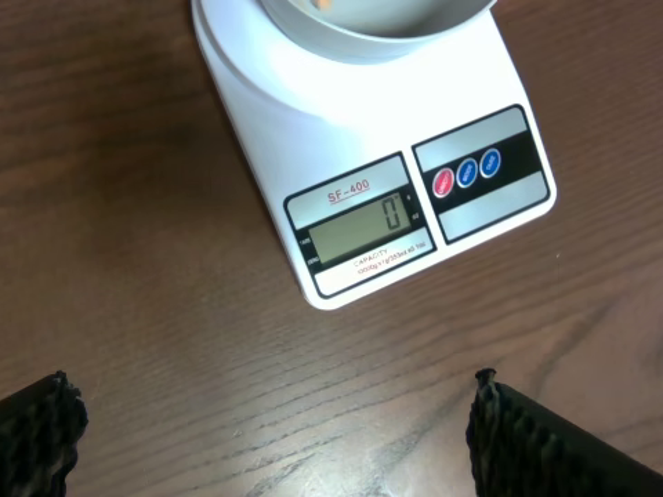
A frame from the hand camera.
the scale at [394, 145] in-plane gripper correction (cm; use signs: + is right and up): [+6, +2]
fingertip advance needed to reach the scale (cm): 16
